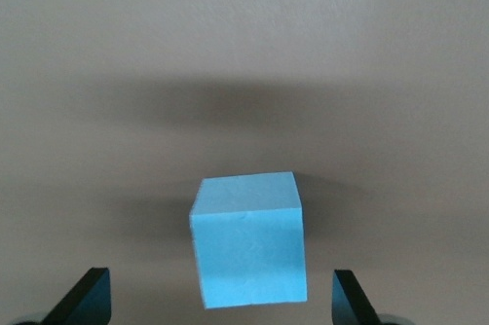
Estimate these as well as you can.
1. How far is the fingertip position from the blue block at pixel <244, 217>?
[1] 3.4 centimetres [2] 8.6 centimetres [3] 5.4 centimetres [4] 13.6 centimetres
1
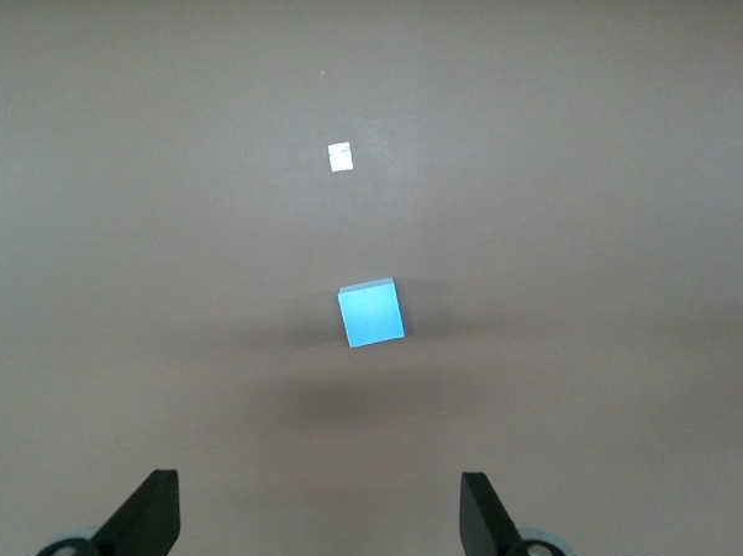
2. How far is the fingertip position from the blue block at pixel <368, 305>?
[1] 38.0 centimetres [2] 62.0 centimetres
1
